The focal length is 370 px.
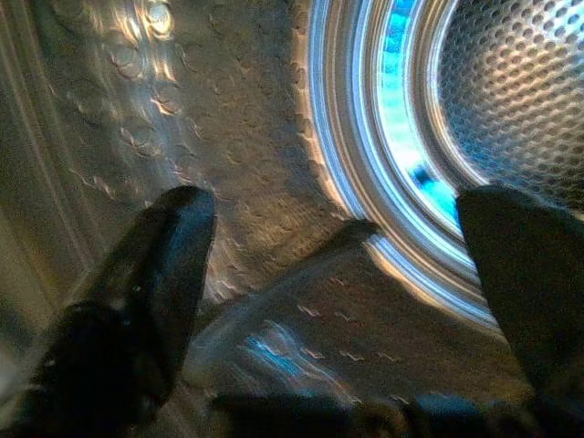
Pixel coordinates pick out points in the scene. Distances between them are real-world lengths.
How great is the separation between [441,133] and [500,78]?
0.289ft

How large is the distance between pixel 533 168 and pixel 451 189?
94mm

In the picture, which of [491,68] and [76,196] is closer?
[76,196]

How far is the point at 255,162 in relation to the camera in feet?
1.377

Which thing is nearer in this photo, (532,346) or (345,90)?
(532,346)

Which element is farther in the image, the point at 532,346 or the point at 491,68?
the point at 491,68

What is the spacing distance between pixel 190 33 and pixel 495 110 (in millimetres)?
358

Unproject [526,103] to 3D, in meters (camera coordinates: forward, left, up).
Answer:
(0.428, -0.272, 0.129)

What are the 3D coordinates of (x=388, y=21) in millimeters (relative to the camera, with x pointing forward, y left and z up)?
(434, -113, 228)

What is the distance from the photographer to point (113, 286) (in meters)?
0.061

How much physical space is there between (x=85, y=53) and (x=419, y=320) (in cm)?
40.1

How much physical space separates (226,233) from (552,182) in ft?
1.253

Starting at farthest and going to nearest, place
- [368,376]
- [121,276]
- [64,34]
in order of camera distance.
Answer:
[368,376] → [64,34] → [121,276]

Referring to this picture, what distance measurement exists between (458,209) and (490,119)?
0.416 m

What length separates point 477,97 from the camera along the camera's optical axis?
0.447 m

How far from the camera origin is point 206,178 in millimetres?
371

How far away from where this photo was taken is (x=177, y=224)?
0.075 m

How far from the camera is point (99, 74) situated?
24.9 centimetres

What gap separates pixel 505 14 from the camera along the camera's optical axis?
40.9cm

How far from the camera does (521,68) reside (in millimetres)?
422

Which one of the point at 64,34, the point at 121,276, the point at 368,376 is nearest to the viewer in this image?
the point at 121,276

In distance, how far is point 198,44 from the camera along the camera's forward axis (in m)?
0.327

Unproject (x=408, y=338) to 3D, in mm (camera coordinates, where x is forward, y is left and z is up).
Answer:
(394, -124, -133)
